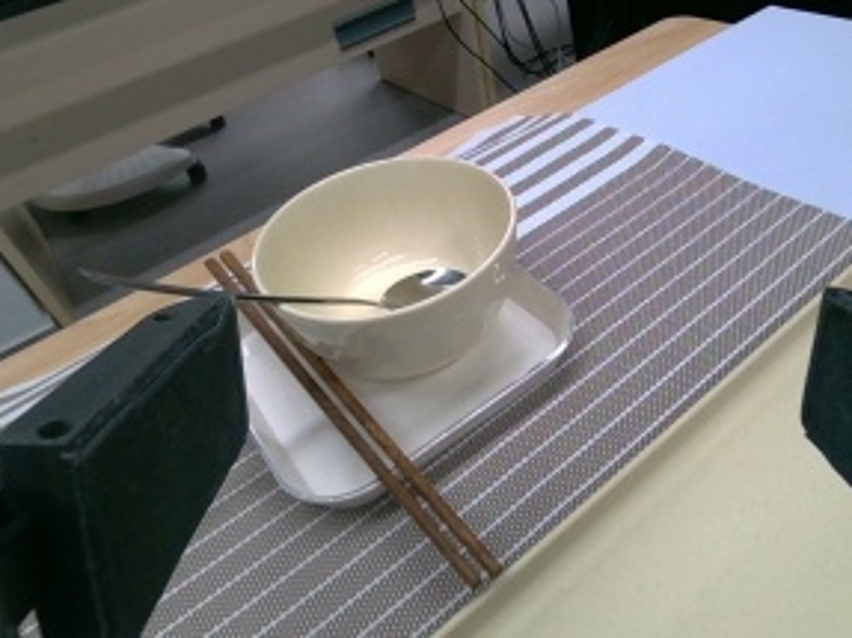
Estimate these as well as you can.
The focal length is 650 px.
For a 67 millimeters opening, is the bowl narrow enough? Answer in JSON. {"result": false}
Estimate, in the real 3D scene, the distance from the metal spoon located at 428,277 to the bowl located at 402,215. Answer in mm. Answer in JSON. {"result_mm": 36}
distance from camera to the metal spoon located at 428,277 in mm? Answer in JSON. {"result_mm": 336}
